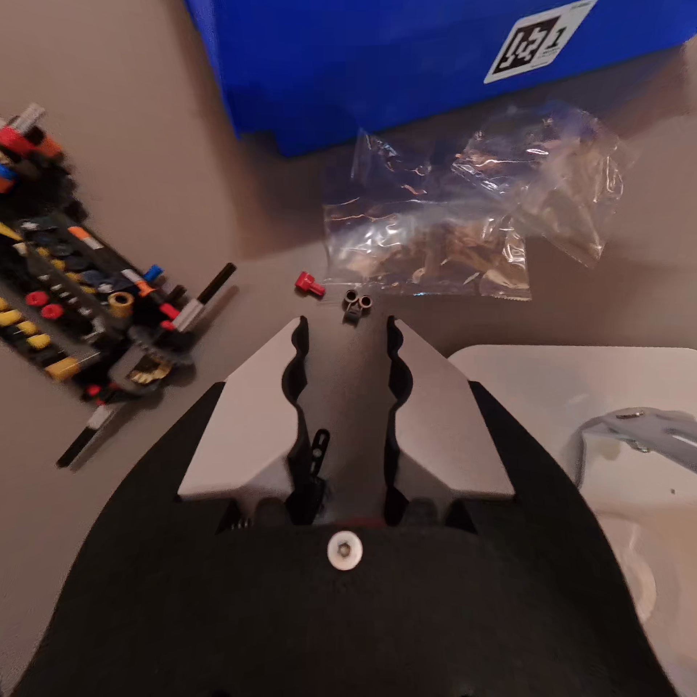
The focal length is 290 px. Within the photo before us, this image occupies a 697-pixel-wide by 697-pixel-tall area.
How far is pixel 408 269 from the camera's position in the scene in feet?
0.524

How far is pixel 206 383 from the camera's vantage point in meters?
0.150

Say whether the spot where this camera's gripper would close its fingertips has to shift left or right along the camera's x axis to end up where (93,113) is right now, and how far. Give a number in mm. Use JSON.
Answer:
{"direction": "left", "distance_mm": 143}

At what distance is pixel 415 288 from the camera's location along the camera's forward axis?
0.160 metres

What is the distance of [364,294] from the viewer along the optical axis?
0.159 metres

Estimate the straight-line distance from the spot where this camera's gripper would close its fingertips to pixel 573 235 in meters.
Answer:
0.138

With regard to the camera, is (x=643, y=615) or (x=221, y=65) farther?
(x=643, y=615)

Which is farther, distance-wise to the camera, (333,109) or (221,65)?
(333,109)

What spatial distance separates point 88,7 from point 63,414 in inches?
9.13

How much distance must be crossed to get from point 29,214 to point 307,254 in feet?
0.471

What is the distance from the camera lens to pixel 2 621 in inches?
5.25

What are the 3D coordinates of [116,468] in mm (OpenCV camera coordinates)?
(-114, 59, 144)

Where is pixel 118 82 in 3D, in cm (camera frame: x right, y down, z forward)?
(-13.0, -15.1, 16.6)

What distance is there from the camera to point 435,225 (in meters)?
0.161

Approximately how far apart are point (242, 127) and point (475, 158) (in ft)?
0.402

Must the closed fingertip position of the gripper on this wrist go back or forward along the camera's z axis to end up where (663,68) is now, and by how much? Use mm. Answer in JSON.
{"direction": "forward", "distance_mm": 29}

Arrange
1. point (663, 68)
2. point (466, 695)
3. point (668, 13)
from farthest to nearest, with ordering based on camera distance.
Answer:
point (663, 68), point (668, 13), point (466, 695)

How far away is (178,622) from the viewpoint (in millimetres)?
41

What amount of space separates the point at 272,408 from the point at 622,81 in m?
0.280

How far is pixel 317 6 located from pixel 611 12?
15.0cm

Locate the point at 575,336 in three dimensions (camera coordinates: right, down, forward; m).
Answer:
(0.125, -0.007, 0.162)

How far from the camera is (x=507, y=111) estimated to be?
0.556 feet

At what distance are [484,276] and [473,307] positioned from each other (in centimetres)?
1.9

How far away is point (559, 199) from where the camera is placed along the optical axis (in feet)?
0.538

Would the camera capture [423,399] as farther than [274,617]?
Yes

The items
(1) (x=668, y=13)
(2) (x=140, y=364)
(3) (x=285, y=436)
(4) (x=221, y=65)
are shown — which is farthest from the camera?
(1) (x=668, y=13)

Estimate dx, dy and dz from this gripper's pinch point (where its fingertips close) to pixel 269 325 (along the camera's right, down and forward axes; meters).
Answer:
(-0.042, 0.002, 0.003)
